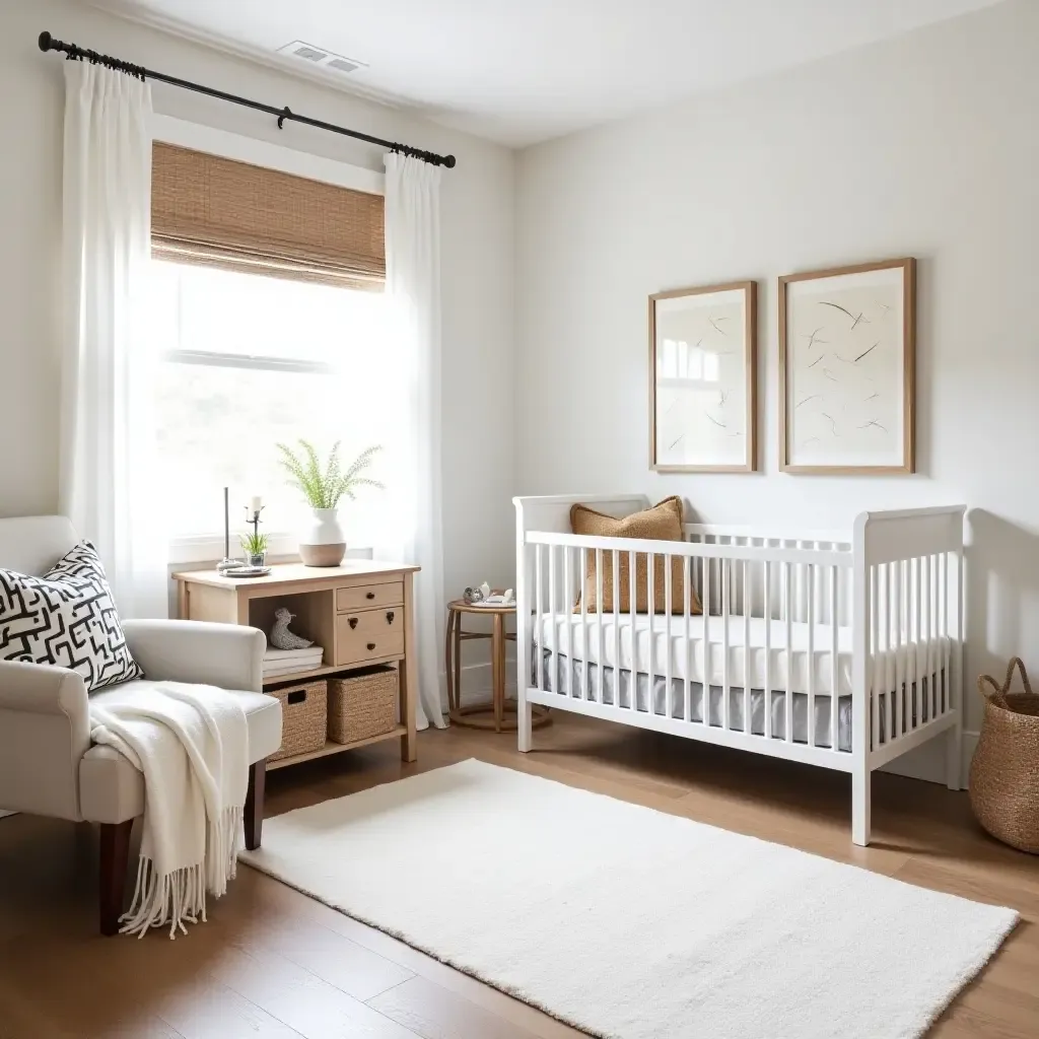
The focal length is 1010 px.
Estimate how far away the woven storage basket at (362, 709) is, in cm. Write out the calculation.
Endpoints: (363, 667), (363, 739)
Actual size ~ 24.2 cm
Apparent size = 739 - 667 = 72 px
Distance = focal length * actual size / apparent size = 1010 * 24.2 / 72 = 339.5 cm
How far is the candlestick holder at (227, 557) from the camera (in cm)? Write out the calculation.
Endpoints: (226, 487), (226, 572)
Actual size ~ 28.3 cm
Apparent size = 572 - 487 = 85 px
Distance = focal length * actual size / apparent size = 1010 * 28.3 / 85 = 336.3 cm
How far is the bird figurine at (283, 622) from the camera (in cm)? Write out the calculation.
Endpoints: (270, 643), (313, 643)
Actual size ~ 14.1 cm
Apparent size = 313 - 270 = 43 px
Distance = focal length * actual size / apparent size = 1010 * 14.1 / 43 = 331.2 cm
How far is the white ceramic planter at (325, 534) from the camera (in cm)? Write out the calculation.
Endpoints: (322, 508), (322, 567)
Actual size ~ 20.1 cm
Apparent size = 567 - 508 = 59 px
Distance = focal length * actual size / apparent size = 1010 * 20.1 / 59 = 344.1 cm
